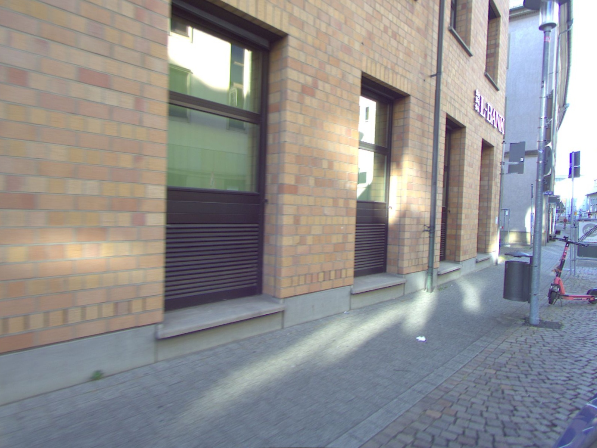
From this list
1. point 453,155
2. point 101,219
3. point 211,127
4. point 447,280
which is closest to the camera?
point 101,219

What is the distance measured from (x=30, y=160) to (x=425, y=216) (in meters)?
6.28

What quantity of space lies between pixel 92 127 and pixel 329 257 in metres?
3.30

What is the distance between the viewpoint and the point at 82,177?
3001 millimetres

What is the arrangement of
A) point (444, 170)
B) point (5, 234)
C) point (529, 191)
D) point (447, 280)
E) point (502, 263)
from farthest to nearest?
point (529, 191)
point (502, 263)
point (447, 280)
point (444, 170)
point (5, 234)

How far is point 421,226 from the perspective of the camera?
7.07 metres

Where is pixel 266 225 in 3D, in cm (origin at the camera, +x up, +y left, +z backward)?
(-2, 41, -479)

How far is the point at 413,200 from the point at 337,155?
2325 mm

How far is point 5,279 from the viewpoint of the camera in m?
2.68

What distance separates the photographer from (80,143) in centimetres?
298

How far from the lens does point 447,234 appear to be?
9.11 m

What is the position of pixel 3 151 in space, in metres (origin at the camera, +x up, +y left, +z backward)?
(0.50, 2.10, -2.65)

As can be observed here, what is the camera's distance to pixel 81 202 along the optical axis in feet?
9.90

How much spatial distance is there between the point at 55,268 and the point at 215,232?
67.9 inches

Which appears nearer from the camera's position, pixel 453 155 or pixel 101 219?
pixel 101 219

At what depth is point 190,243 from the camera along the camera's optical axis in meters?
4.12

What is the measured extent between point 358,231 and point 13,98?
4.81 metres

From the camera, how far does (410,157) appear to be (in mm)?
6675

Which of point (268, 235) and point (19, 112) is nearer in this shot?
point (19, 112)

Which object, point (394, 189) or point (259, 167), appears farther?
point (394, 189)

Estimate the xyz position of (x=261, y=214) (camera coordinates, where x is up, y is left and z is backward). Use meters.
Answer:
(0.12, 0.48, -4.76)

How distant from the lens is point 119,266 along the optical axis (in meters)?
3.24

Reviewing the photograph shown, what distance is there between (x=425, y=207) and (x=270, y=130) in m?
3.81
